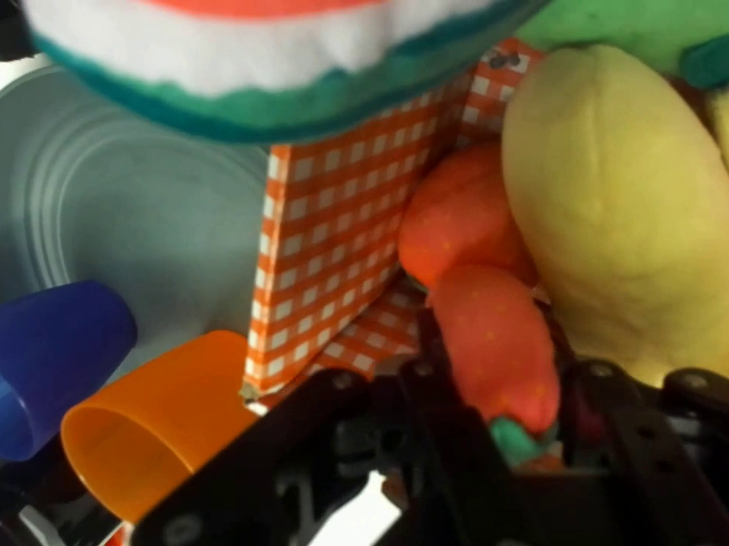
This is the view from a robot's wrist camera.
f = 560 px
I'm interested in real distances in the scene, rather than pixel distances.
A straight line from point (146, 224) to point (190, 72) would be 0.246m long.
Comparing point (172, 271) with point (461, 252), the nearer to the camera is point (461, 252).
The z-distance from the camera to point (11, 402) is 0.315m.
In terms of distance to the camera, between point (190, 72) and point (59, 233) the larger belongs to point (59, 233).
